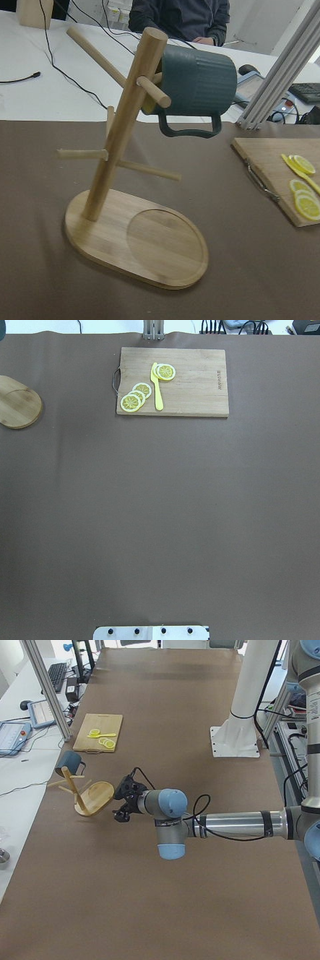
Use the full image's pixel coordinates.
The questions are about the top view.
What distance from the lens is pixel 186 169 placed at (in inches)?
25.97

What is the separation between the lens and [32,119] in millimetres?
755

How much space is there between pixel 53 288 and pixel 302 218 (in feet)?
1.55

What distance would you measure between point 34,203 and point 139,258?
0.17 metres

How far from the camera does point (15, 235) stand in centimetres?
42.8

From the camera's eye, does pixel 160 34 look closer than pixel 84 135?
Yes

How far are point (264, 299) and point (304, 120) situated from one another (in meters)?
0.82

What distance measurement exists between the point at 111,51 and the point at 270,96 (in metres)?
0.60

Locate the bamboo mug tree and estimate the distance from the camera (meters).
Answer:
(105, 164), 0.413 meters

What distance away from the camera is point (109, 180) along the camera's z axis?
432mm

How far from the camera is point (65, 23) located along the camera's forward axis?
1.18m

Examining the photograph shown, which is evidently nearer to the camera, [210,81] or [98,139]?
[210,81]

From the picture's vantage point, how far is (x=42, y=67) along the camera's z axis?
0.93 metres

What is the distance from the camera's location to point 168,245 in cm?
49.7

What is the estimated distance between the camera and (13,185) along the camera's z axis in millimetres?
484

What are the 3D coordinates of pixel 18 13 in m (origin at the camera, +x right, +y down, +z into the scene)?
(-0.453, -0.467, 1.051)

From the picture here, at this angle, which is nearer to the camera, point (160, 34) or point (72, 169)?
point (160, 34)

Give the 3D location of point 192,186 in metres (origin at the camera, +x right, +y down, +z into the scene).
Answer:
(0.060, 0.050, 0.628)
